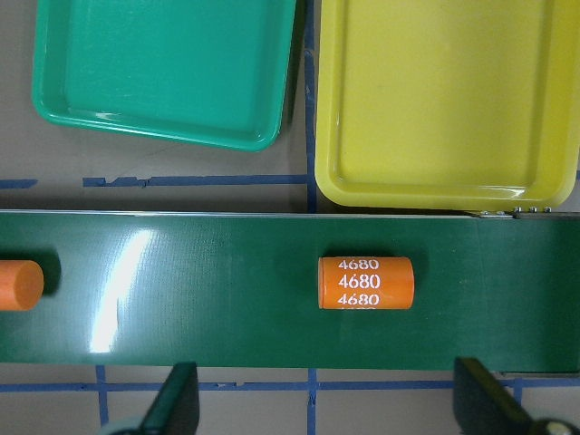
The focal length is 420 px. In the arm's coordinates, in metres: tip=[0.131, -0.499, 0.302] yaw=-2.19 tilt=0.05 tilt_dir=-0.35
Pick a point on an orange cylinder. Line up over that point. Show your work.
Orange cylinder: at (353, 283)
Spot straight below the gripper: (308, 262)
Gap right in the image ≈ 0.038 m
Gap up in the image ≈ -0.014 m
Image right, in the arm's axes = (cos(yaw), sin(yaw)) = (cos(-2.19), sin(-2.19)) = (-0.580, -0.814)
Image up, in the arm's axes = (-sin(yaw), cos(yaw)) = (0.814, -0.580)
Move = gap right * image right + gap up * image up = 0.038 * (-0.580, -0.814) + (-0.014) * (0.814, -0.580) = (-0.033, -0.023) m
Target = tip + move = (0.131, -0.499) + (-0.033, -0.023) = (0.098, -0.522) m
Length of the move = sqrt((-0.033)^2 + (-0.023)^2) = 0.040 m
Lined up already (within 0.02 m)? 0.040 >= 0.02, so no
